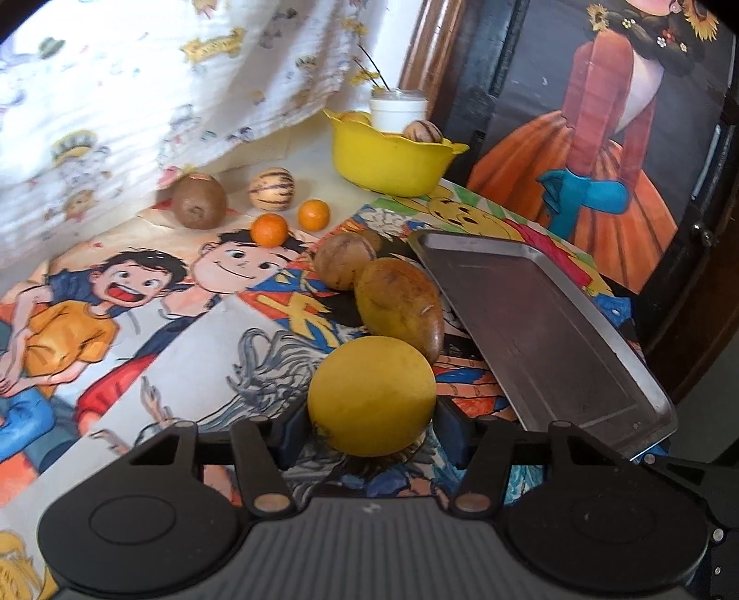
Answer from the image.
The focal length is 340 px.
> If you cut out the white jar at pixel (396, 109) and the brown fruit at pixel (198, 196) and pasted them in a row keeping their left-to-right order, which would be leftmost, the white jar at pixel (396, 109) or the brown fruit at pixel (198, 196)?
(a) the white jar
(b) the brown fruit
(b)
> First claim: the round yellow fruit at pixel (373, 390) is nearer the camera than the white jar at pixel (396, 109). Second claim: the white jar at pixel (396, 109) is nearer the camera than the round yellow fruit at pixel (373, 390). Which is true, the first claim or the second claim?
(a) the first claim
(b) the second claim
(a)
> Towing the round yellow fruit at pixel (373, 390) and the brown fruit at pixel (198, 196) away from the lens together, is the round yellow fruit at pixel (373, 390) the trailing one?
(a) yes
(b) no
(a)
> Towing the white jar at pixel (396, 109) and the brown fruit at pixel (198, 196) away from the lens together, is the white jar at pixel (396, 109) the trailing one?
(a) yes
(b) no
(b)
